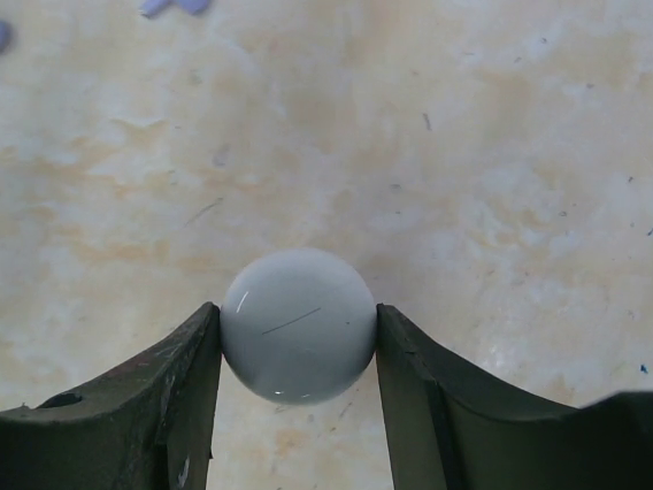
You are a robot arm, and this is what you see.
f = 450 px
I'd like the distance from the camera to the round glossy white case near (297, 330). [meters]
~0.13 meters
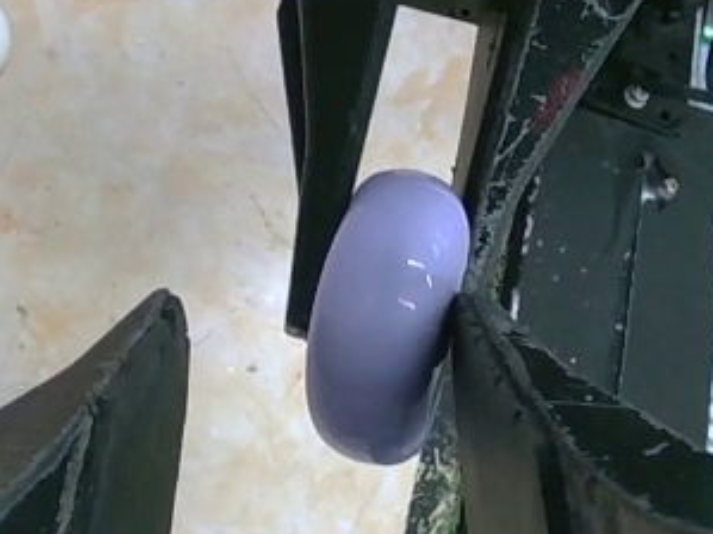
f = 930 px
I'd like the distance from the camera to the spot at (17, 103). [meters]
~0.41 meters
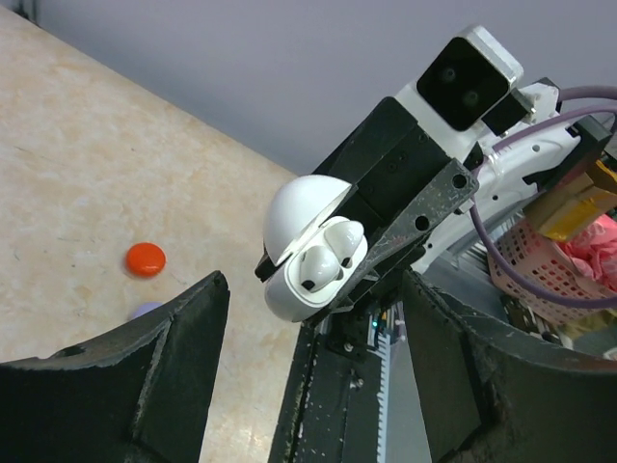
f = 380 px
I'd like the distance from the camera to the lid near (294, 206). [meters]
~0.12 meters
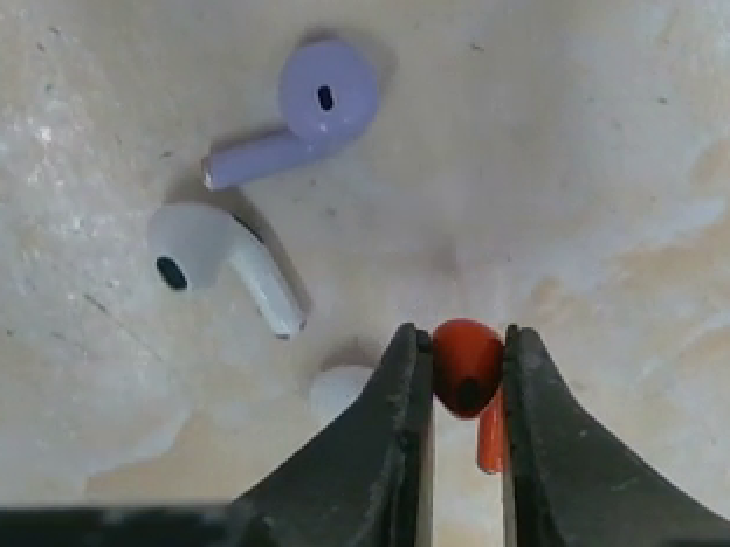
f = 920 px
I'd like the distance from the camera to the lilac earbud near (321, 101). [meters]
~0.14 meters
